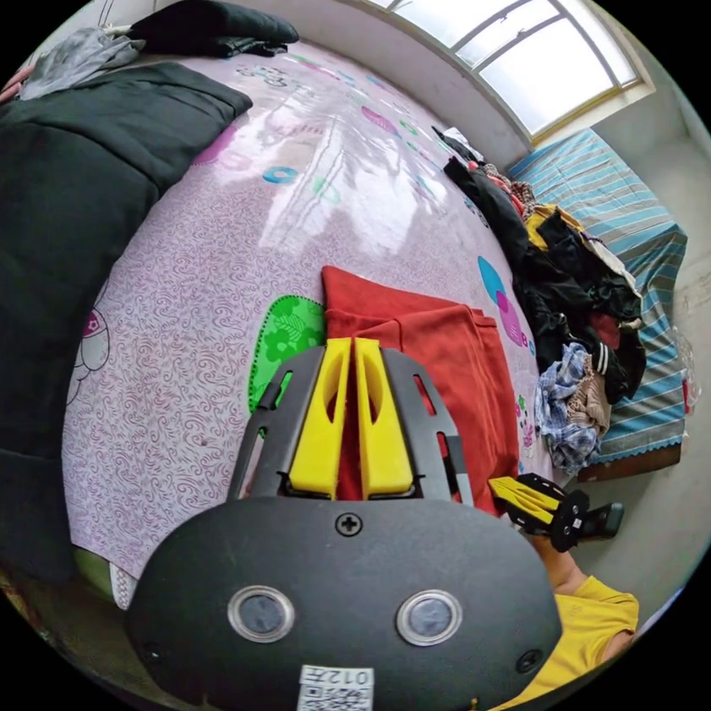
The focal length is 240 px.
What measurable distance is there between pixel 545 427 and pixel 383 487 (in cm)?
82.4

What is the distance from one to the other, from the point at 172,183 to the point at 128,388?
0.20m

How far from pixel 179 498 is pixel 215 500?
0.03 metres

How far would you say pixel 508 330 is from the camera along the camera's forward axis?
1.908 feet

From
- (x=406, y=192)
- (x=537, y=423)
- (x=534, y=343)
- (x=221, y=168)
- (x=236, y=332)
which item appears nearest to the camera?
(x=236, y=332)

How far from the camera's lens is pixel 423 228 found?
447 mm

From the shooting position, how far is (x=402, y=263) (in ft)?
1.19

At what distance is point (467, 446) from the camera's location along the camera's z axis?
0.28 m

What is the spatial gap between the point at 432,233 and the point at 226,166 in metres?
0.41

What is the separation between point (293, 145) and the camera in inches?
11.82

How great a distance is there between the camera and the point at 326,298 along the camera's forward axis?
0.24 metres

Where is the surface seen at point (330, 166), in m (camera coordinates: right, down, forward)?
(-0.038, -0.326, 0.330)

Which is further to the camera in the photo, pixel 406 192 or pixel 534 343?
pixel 534 343

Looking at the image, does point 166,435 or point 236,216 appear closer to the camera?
point 166,435

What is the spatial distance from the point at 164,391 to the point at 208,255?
13.5cm

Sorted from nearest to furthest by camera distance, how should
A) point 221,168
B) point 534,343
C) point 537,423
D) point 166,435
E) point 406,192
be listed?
point 166,435 < point 221,168 < point 406,192 < point 537,423 < point 534,343

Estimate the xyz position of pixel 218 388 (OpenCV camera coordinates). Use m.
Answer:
(-0.104, 0.026, 0.162)

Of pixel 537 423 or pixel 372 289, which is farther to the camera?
pixel 537 423

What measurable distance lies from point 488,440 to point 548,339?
0.66 m

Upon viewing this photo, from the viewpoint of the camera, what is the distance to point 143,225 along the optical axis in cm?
16.2

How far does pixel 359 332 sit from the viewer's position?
238 mm

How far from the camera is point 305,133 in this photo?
32.8cm

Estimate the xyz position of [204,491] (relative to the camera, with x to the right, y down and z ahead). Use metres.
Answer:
(-0.107, 0.100, 0.134)
